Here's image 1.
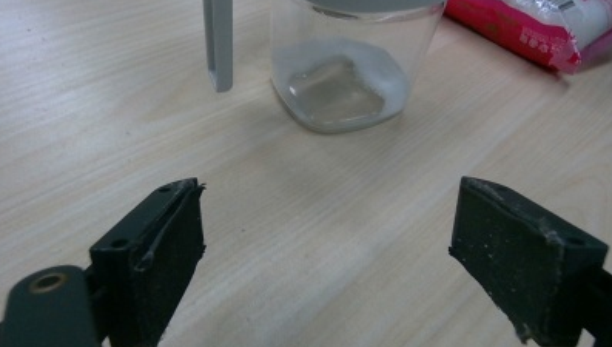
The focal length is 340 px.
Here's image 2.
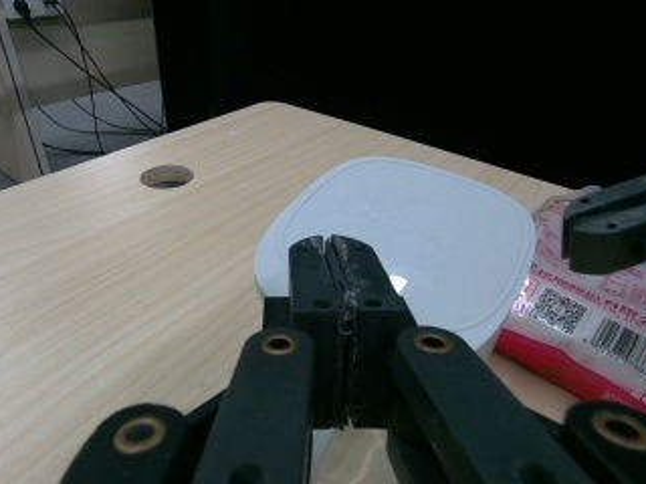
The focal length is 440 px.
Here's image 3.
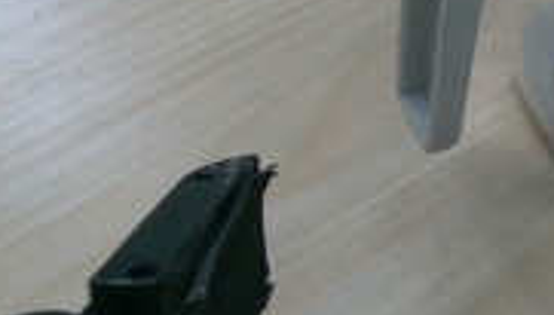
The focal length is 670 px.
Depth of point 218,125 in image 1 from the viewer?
I'd estimate 18.1 cm.
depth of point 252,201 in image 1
It's roughly 15.2 cm from the lens.
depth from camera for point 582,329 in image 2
23.0 cm from the camera.
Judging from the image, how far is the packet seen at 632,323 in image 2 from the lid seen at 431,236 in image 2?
The distance is about 14.9 cm.
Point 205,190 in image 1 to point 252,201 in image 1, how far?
Close to 2.2 cm.
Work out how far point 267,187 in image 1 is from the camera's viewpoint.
It's 15.8 cm away.
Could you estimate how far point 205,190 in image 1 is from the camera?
Roughly 15.4 cm.
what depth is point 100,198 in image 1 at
The depth is 14.6 cm.
